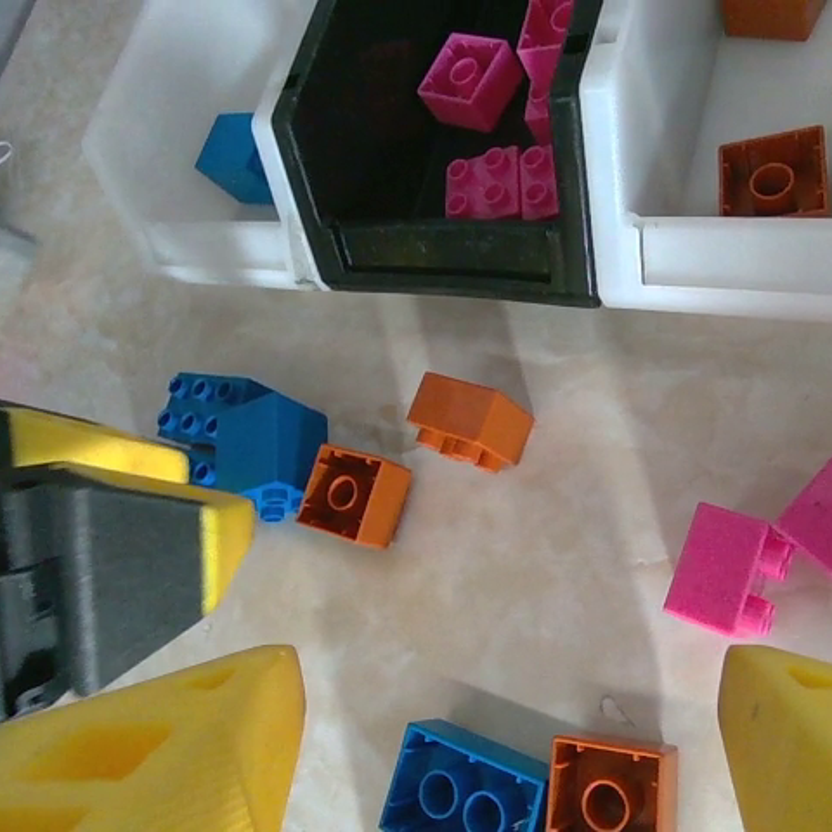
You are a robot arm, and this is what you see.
Using the usual image convention with the origin at the top-left corner, which has a greater row index: the orange lego @ (470,423) or the blue lego @ (460,780)?
the blue lego
Scanning upward from the bottom edge of the image, which of the blue lego @ (460,780) or the magenta brick @ (470,82) do you hit first?
the blue lego
